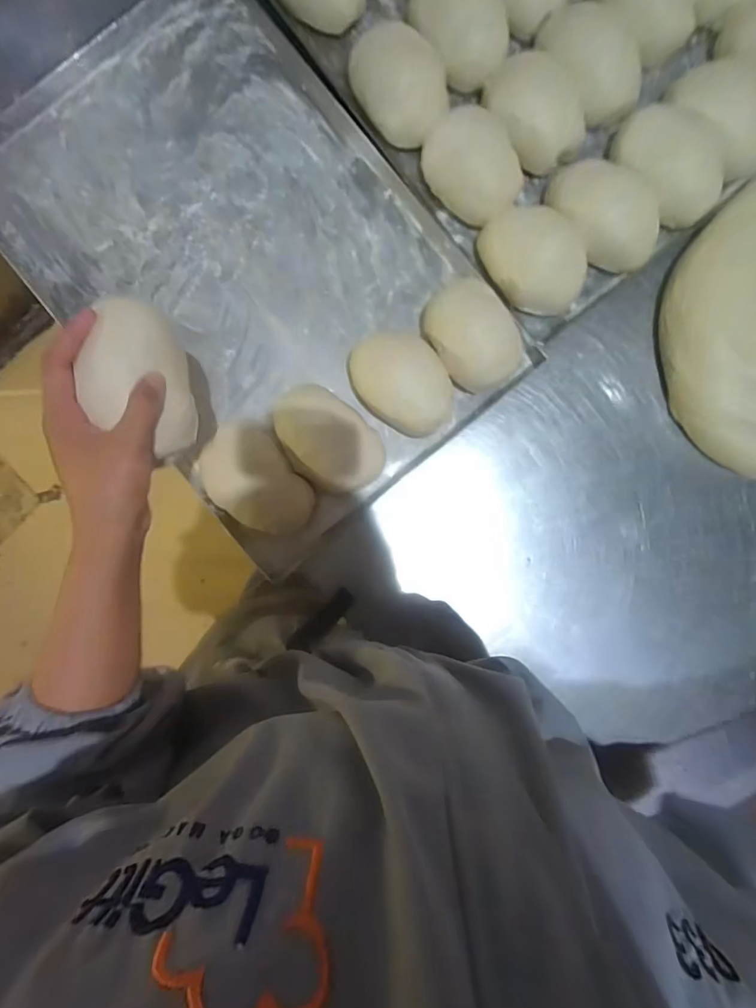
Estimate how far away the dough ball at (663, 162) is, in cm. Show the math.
Edge pixels: (635, 111), (711, 210)
Physical size: about 13.6 cm
Apparent size = sqrt((711 - 635)^2 + (210 - 111)^2) = 125 px
Focal length: about 470 px
Distance from the camera = focal length * physical size / apparent size = 470 * 13.6 / 125 = 51.1 cm
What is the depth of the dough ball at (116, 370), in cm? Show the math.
Edge pixels: (156, 309), (156, 458)
Physical size: about 10.6 cm
Apparent size = 458 - 309 = 149 px
Distance from the camera = focal length * physical size / apparent size = 470 * 10.6 / 149 = 33.4 cm
